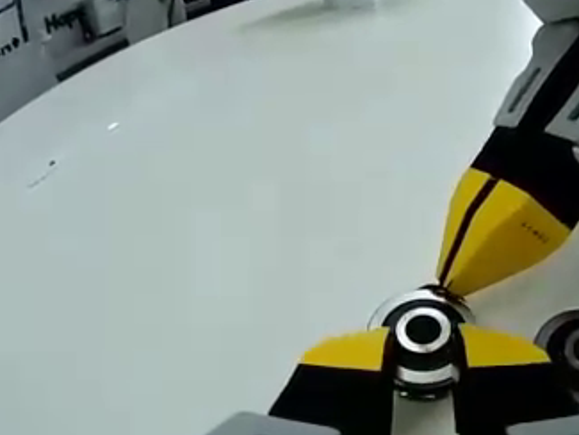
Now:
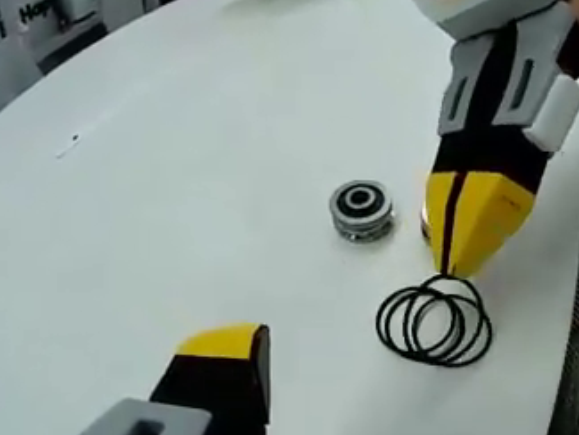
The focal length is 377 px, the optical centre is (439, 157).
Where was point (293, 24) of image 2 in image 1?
[322, 43]
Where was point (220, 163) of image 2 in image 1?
[203, 223]
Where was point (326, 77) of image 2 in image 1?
[361, 107]
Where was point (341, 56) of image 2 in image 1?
[380, 81]
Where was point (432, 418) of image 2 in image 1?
out of view
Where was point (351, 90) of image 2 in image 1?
[396, 126]
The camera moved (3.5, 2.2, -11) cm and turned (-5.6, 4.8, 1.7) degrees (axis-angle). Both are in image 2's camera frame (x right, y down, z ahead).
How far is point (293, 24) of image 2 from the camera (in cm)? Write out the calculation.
In image 1: (322, 43)
Lens distortion: too large to triangulate
Depth by eye ≈ 58.9 cm
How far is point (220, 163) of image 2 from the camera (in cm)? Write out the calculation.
In image 1: (203, 223)
Lens distortion: too large to triangulate
Depth by eye ≈ 30.0 cm
